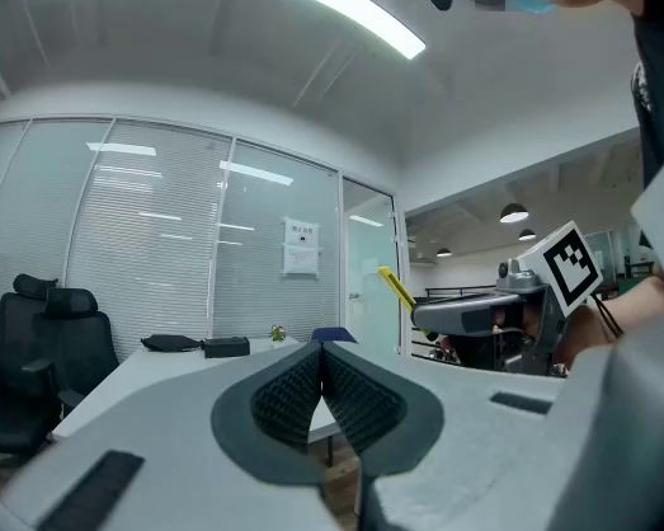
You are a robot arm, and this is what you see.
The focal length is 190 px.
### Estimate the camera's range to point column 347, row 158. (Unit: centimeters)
195.2

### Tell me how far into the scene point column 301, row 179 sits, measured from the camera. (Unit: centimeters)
161.7

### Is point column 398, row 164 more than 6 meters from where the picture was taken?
No.

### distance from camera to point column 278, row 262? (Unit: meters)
1.436

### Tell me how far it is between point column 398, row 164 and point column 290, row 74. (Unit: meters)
1.861

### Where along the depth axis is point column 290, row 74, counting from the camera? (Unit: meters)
1.572

